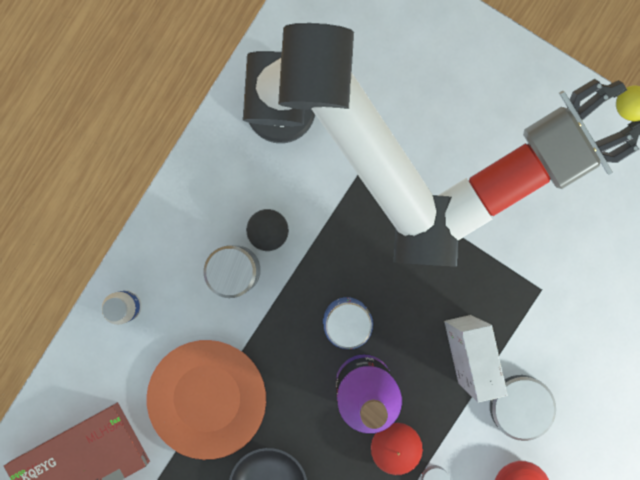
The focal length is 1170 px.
range to the box at (476, 358) (metres) ... 1.4
estimated depth of the can at (524, 408) (metres) ... 1.5
camera-to-point (618, 122) distance (metres) ... 1.6
sensor-to-bottle at (121, 307) distance (metres) ... 1.5
point (58, 364) camera distance (metres) ... 1.6
distance the box at (476, 358) to the can at (524, 408) (metres) ... 0.2
